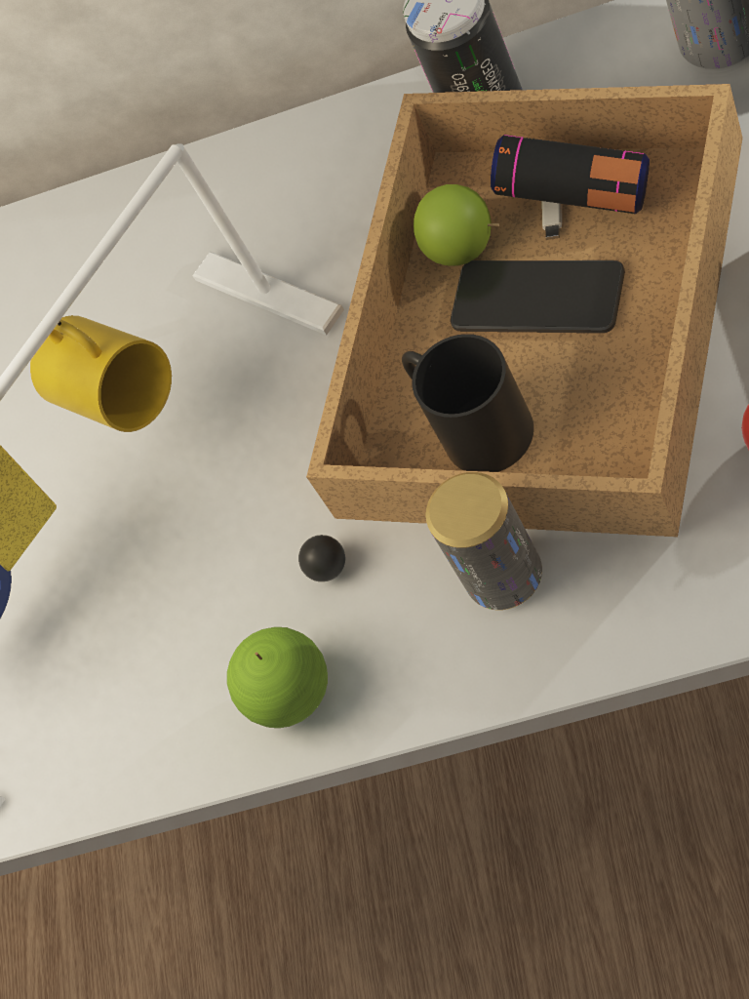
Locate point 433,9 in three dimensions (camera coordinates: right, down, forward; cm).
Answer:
(5.2, -43.3, 176.8)

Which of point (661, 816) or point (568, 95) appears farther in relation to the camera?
point (661, 816)

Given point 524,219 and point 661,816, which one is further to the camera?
point 661,816

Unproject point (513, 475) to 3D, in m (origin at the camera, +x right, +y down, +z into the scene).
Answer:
(0.111, -0.019, 1.603)

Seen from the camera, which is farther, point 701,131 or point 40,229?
point 40,229

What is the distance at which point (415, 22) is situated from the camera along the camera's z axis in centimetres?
176.7

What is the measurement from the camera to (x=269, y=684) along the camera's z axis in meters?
1.585

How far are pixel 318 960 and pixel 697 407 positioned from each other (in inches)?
37.21

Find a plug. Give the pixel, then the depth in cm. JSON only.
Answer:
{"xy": [552, 219], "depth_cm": 179.2}

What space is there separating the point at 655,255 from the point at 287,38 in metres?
0.461

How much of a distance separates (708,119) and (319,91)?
1.490 feet

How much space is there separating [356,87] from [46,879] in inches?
42.53

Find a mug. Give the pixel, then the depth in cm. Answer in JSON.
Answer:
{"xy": [464, 387], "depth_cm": 171.5}

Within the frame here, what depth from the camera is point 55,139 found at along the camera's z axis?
2037 mm

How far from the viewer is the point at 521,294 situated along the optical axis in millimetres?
1764

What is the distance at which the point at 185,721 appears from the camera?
167.5 centimetres

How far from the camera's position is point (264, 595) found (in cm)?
171.1

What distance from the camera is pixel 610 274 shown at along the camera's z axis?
1.745 meters

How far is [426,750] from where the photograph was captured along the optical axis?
1.604 metres
